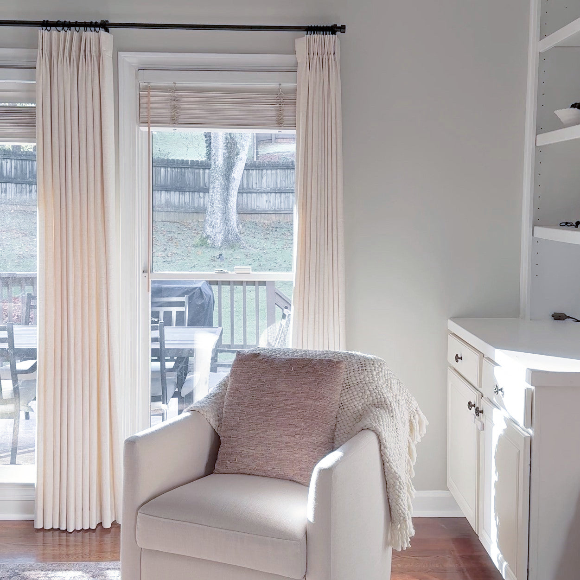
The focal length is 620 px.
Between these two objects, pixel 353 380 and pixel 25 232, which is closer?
pixel 353 380

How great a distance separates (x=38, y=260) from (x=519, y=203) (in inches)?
86.8

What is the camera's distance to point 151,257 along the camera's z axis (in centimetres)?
292

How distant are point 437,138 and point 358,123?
1.22 ft

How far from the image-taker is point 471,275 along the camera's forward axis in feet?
9.43

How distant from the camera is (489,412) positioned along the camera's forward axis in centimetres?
220

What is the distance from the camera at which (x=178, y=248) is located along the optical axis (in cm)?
294

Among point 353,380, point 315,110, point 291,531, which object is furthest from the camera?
point 315,110

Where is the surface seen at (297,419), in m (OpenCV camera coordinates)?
(0.03, 0.44, 2.07)

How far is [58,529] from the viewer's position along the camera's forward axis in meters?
2.80

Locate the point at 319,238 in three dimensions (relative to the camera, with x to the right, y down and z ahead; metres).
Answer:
(0.13, -0.23, 2.77)

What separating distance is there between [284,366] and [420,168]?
1.22 m

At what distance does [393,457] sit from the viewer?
1.99 m

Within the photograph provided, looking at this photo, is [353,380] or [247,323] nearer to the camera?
[353,380]

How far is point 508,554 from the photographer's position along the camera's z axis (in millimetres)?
1962

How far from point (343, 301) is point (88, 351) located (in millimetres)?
1173

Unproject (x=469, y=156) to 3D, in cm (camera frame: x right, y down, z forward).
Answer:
(83, -61, 283)

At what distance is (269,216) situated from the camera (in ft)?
9.63

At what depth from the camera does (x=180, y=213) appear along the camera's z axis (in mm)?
2928

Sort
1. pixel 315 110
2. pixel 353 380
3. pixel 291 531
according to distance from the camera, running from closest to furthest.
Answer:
pixel 291 531, pixel 353 380, pixel 315 110

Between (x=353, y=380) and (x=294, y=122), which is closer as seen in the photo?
(x=353, y=380)

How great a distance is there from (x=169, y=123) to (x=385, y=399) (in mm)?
1613

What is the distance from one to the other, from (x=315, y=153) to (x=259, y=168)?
0.31m
